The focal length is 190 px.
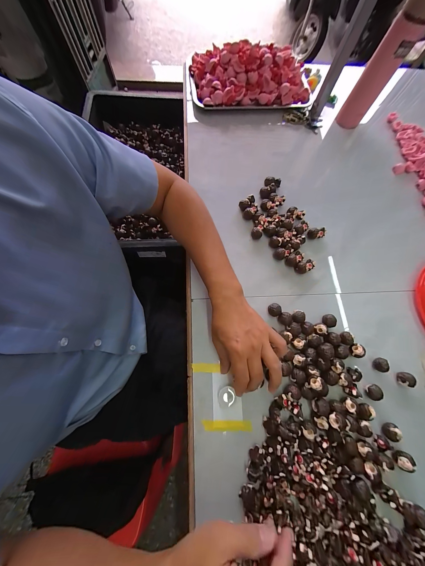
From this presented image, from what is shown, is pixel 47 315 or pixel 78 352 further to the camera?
pixel 78 352

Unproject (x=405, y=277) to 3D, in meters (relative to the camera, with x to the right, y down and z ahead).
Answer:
(0.428, -0.012, 0.422)

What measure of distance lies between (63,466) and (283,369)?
0.611 metres

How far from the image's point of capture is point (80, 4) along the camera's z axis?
1.163 meters

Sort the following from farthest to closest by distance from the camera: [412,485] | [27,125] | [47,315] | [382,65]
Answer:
[382,65]
[412,485]
[47,315]
[27,125]

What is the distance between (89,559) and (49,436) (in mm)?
152

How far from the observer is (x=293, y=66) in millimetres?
549

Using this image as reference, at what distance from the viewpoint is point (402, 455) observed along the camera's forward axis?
30.4 cm

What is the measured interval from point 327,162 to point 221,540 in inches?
36.72

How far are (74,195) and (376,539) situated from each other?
0.613 m

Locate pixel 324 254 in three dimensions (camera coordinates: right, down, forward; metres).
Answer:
(0.252, -0.065, 0.429)

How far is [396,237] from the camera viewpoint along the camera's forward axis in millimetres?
435

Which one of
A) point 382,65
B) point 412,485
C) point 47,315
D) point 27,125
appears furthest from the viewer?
point 382,65

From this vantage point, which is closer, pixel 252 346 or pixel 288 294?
pixel 252 346

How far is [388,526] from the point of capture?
28.0 cm

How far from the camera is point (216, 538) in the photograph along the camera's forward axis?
212 mm

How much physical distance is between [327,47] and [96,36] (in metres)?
1.699

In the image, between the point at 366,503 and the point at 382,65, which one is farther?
the point at 382,65

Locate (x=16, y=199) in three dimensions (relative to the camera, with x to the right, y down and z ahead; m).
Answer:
(-0.182, -0.078, 0.177)

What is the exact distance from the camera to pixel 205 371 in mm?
344

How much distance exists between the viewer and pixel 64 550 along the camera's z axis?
0.801ft

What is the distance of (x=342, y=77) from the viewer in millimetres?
668

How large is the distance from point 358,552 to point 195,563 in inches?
9.59
